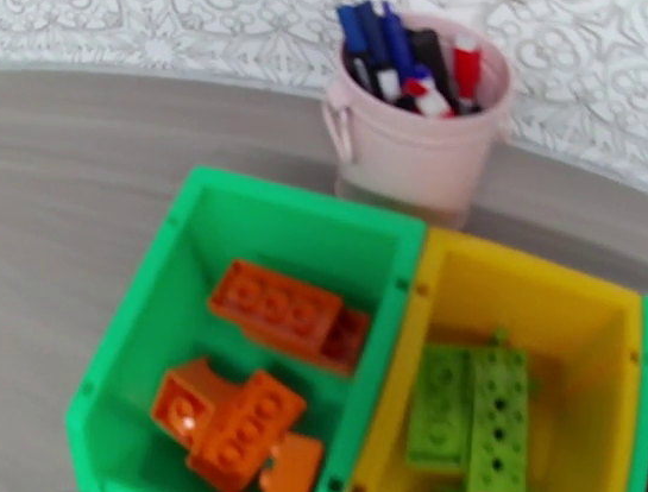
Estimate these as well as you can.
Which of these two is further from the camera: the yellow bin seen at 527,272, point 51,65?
Point 51,65, I'd say.
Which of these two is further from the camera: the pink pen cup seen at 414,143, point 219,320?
Point 219,320, I'd say.
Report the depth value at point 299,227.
24.8 cm, roughly.
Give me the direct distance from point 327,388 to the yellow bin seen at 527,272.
Best guess: 12.4 cm.
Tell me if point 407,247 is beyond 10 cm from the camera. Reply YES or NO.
YES
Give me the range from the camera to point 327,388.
Around 26.7 cm.
